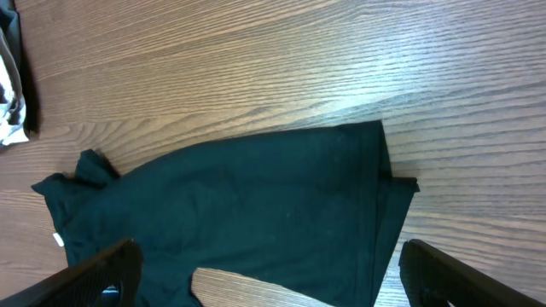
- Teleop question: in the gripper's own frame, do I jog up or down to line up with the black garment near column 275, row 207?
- It's down in the gripper's frame.
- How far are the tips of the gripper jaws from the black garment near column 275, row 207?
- Something like 24.5 cm.
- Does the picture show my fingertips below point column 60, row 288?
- No.
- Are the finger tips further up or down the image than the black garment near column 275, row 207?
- The finger tips are further down in the image.
